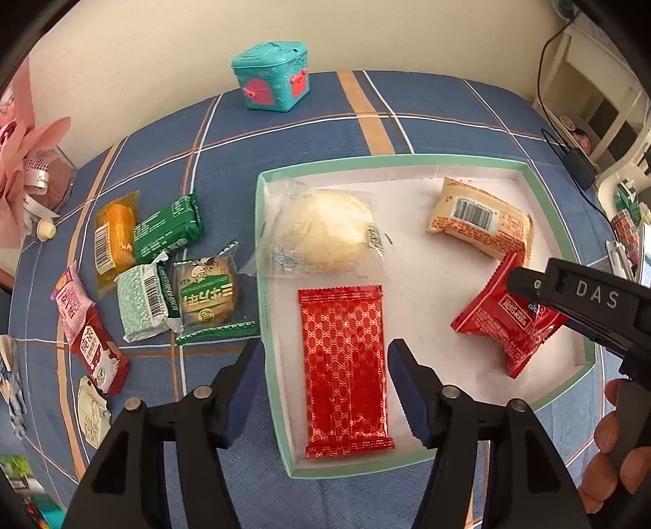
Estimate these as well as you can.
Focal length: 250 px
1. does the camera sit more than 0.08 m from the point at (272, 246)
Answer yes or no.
yes
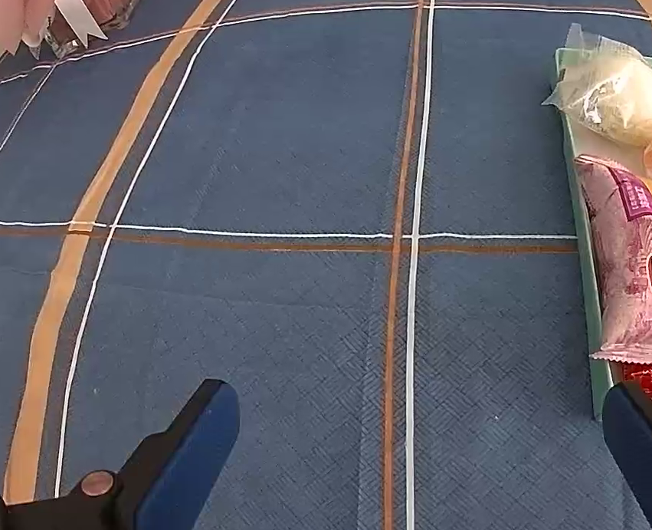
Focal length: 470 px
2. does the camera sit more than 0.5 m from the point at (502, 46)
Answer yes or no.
no
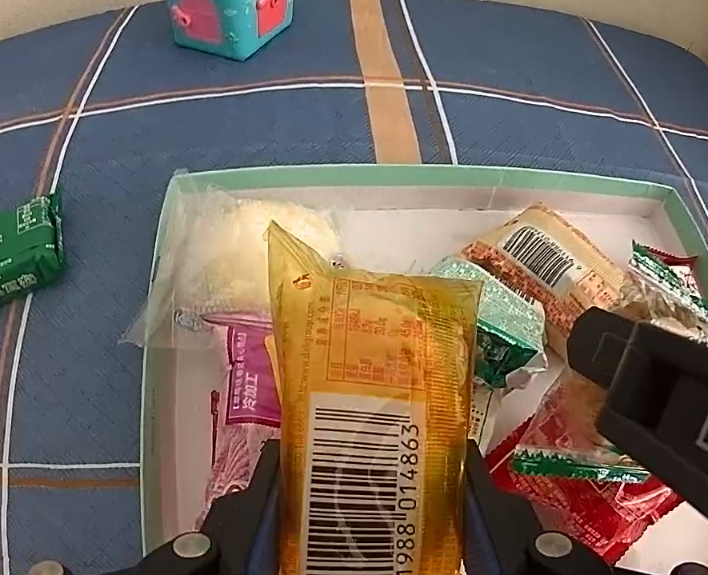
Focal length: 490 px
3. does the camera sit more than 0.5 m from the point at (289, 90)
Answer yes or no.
no
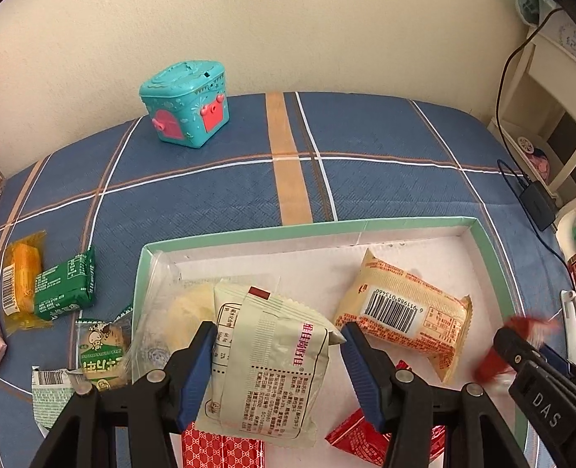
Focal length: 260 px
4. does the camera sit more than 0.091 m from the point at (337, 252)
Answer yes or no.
yes
